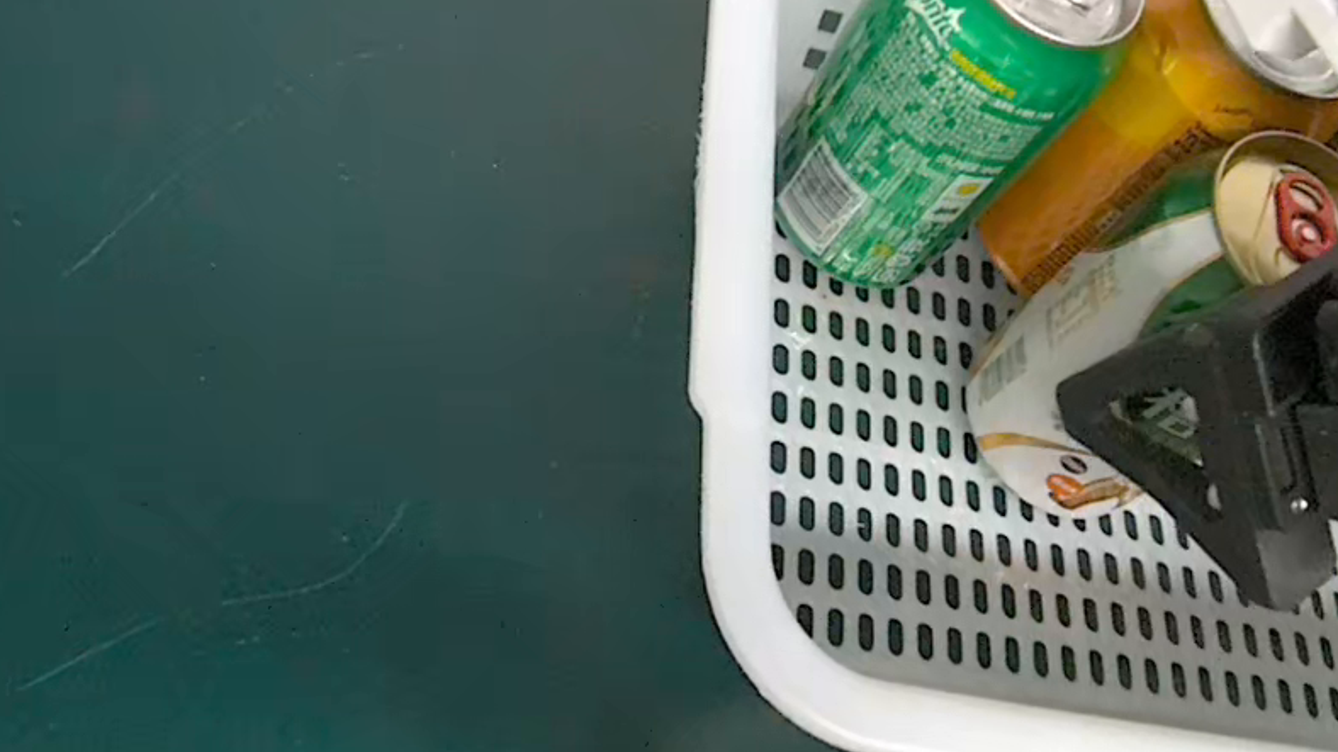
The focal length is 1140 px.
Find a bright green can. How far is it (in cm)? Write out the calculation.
Pixel: (943, 84)
Endpoints: (854, 11), (1050, 142)
Apparent size = √((1050 - 854)² + (142 - 11)²) = 236 px
Actual size ≈ 6.2 cm
Distance from the camera = focal length · actual size / apparent size = 1140 · 6.2 / 236 = 29.9 cm
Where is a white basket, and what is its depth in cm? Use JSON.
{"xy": [722, 173], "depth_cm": 25.6}
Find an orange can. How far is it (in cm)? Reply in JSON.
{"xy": [1126, 140], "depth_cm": 31.7}
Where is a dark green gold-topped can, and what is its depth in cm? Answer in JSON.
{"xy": [1296, 207], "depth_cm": 27.8}
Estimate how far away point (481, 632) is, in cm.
31.0
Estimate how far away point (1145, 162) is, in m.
0.315
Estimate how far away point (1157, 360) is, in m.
0.249
